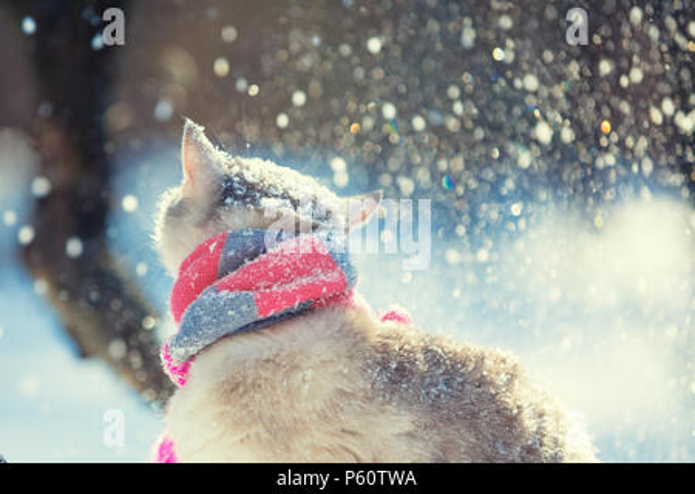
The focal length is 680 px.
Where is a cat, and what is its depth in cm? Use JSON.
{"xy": [337, 355], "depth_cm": 38.3}
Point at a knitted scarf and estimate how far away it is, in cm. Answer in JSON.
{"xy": [250, 294], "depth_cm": 38.4}
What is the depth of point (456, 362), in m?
0.39
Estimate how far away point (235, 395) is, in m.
0.37
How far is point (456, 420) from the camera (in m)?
0.36
